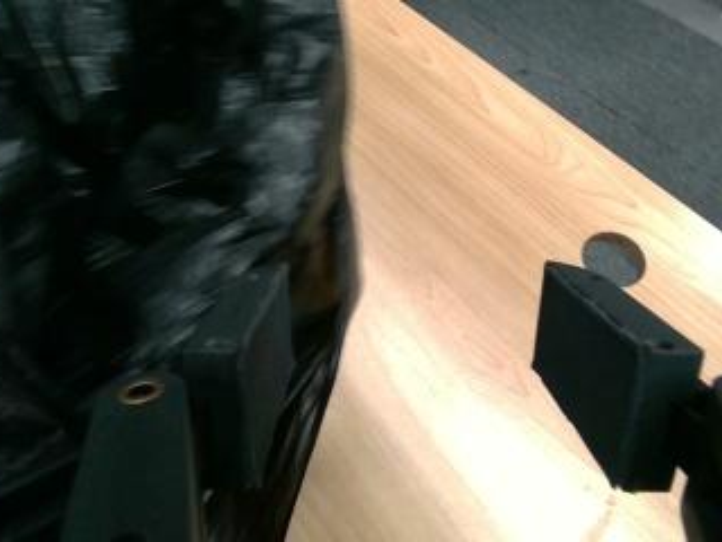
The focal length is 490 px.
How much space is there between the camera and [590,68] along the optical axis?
4.294 feet

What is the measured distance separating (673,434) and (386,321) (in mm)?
306

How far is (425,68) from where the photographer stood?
0.49 metres

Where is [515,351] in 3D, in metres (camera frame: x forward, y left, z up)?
(0.360, -0.115, -0.059)

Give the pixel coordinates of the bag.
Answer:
(64, 170)

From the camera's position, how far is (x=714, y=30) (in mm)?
1349

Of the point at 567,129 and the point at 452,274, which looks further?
the point at 567,129

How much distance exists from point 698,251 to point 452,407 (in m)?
0.24

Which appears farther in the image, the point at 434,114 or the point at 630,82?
the point at 630,82

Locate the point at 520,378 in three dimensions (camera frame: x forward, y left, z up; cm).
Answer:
(35.1, -11.5, -7.8)

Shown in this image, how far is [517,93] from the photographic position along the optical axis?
46.6 cm

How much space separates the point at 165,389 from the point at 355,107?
1.438 feet

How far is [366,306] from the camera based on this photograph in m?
0.38

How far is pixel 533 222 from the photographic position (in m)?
0.41

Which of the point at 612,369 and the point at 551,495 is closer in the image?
the point at 612,369

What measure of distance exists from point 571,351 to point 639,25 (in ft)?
5.42

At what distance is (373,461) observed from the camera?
33.2cm

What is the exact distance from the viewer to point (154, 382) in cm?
7.0
